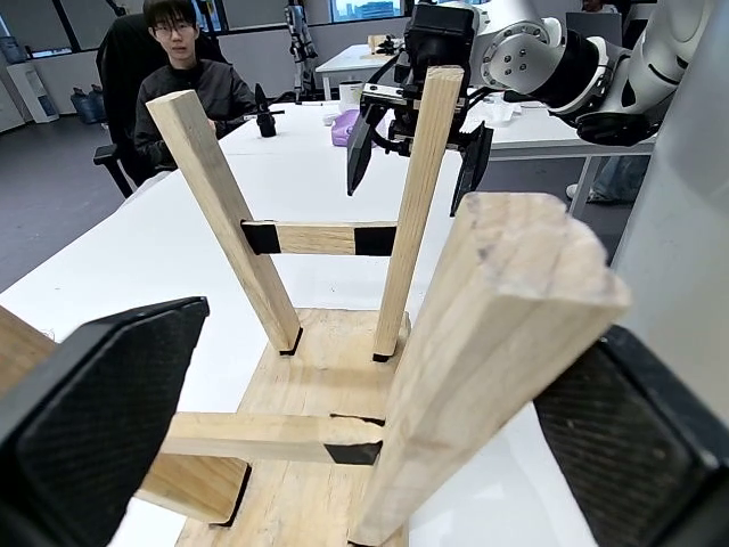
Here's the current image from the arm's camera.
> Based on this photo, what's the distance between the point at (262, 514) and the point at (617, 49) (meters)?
~0.505 m
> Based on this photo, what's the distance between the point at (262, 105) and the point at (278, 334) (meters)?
~0.912 m
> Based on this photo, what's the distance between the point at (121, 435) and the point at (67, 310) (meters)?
~0.498 m
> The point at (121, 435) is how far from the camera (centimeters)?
~6.2 cm
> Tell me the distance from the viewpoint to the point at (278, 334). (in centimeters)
~31.3 cm
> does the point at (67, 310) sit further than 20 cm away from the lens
yes
